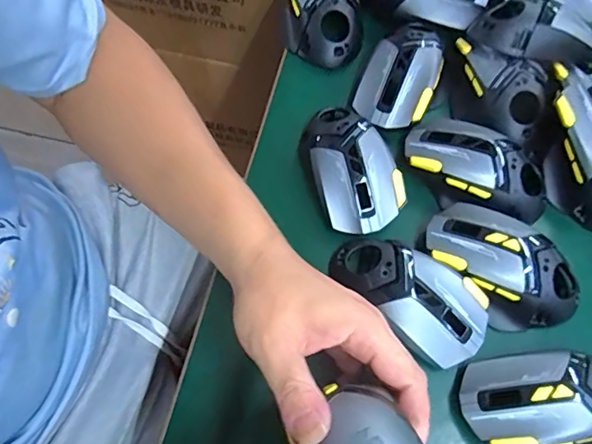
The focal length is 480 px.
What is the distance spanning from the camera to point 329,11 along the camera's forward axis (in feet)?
1.469

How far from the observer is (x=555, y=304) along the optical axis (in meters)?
0.339

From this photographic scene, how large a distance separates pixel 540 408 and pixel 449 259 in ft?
0.372

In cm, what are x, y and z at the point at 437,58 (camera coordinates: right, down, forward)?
(11.8, -13.3, 42.8)

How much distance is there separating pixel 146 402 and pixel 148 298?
0.099 metres

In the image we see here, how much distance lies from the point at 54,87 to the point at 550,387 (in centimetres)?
39.2

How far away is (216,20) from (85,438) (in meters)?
0.651

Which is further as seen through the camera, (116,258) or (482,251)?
(116,258)

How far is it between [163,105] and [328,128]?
0.124 metres

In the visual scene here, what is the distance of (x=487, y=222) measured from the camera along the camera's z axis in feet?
1.175

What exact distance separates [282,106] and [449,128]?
5.62 inches

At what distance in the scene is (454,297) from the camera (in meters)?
0.333

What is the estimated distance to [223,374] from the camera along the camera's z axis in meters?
0.351

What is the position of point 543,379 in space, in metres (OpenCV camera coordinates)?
(0.160, 0.102, 0.301)

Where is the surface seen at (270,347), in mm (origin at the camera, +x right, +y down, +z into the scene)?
(-13, 66, 246)

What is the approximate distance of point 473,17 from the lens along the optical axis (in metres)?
0.449

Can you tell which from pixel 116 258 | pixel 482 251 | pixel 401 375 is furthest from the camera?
pixel 116 258

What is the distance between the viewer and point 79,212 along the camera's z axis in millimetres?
480

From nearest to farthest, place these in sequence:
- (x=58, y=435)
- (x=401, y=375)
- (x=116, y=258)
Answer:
(x=401, y=375), (x=58, y=435), (x=116, y=258)

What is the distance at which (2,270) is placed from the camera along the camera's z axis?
31.0 centimetres

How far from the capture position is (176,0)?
80.0 cm

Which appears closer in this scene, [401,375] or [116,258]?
[401,375]
